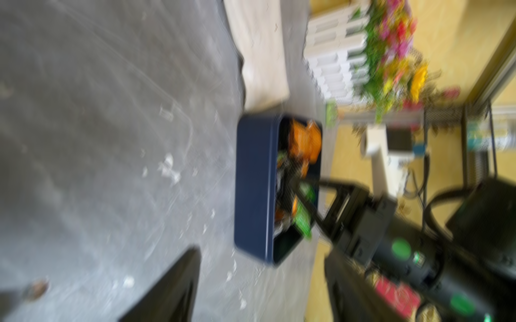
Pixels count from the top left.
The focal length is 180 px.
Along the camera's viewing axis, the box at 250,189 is 8.9 inches out.
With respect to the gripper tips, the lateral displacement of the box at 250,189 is 0.4 inches left.
